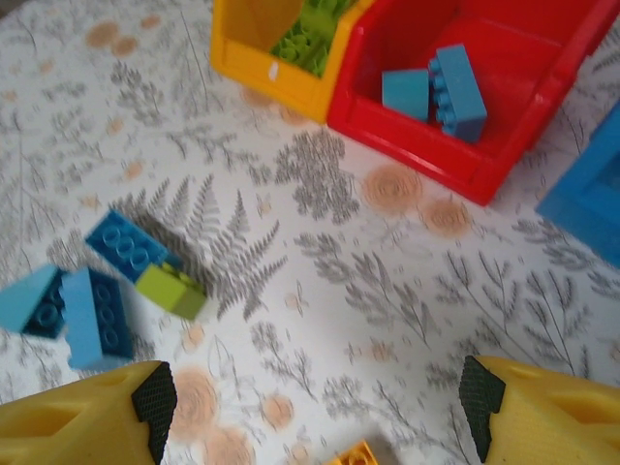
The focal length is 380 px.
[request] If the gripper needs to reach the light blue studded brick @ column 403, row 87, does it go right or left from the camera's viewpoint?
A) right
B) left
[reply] A)
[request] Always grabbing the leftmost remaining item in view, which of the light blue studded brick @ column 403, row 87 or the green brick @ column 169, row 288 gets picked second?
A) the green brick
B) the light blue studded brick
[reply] B)
